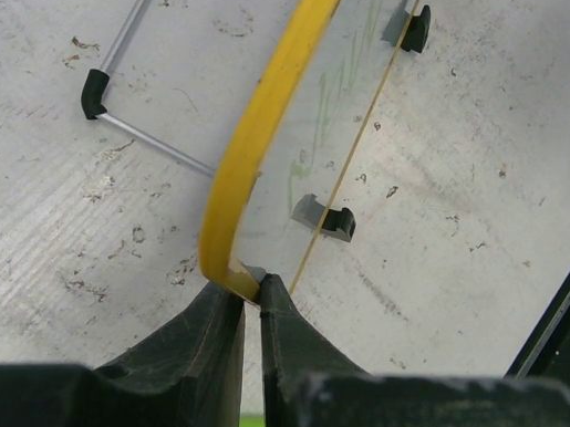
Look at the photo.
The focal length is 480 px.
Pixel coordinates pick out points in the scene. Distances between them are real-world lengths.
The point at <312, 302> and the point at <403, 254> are 72 millimeters apart.
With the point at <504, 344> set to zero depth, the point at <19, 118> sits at -100 millimeters.
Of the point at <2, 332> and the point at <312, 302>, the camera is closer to the point at <2, 332>.
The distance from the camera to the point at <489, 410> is 33 millimeters.
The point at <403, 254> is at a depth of 321 millimeters.
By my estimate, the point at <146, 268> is 263 millimeters from the camera.
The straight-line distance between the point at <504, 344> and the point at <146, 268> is 257 millimeters.
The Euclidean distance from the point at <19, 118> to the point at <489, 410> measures 271 millimeters.
